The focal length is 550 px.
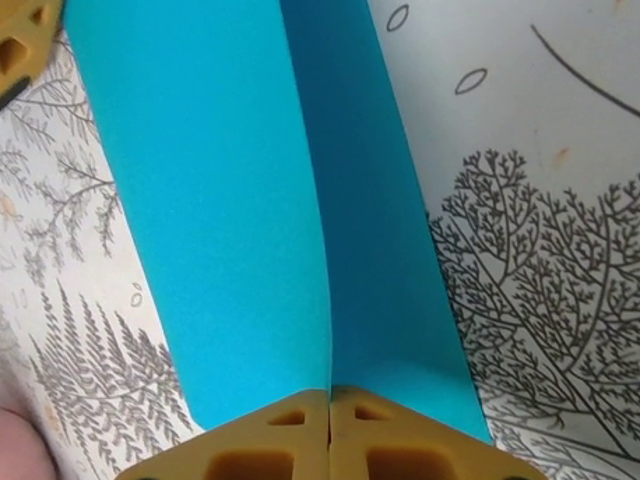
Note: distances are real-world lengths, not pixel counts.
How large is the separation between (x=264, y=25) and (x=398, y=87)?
2.3cm

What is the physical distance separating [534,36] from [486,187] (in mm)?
23

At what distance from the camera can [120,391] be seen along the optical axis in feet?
0.697

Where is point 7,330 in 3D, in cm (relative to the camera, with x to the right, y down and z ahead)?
(-16.3, 4.7, 28.9)

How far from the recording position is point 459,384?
0.095m

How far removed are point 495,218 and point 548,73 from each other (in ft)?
0.075

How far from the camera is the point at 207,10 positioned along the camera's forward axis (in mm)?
96

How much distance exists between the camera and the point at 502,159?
0.081m

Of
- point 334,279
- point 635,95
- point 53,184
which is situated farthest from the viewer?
point 53,184

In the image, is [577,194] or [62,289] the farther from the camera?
[62,289]

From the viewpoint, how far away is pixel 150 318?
6.89 inches

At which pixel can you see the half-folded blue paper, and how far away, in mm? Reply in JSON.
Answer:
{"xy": [214, 162], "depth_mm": 108}

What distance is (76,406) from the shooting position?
0.840ft

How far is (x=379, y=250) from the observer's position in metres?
0.089

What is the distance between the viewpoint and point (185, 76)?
10.8cm

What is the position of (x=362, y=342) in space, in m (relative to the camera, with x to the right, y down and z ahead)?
(0.007, 0.017, 0.090)

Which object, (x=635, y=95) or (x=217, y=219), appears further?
(x=217, y=219)

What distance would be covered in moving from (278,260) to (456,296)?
3.2 centimetres
